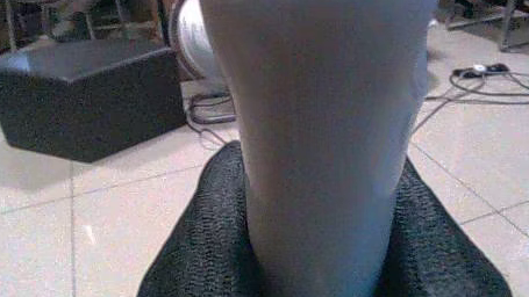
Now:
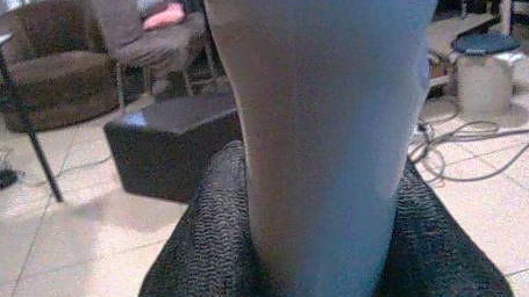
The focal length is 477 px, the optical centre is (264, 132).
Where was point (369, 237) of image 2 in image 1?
on the gripper
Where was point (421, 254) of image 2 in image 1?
on the gripper
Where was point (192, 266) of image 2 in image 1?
on the gripper
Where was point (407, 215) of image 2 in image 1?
on the gripper
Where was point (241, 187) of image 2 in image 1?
on the gripper
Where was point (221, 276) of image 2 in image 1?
on the gripper
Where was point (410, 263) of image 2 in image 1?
on the gripper
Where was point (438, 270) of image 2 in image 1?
on the gripper
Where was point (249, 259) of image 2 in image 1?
on the gripper
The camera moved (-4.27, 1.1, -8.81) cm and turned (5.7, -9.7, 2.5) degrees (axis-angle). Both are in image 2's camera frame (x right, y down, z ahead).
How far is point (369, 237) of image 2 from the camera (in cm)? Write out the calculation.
Same point in image 1: it moves with the camera, so can't triangulate
Estimated depth ≈ 5.9 cm
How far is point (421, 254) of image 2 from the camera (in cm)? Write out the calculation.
Same point in image 1: it moves with the camera, so can't triangulate
Estimated depth ≈ 6.4 cm
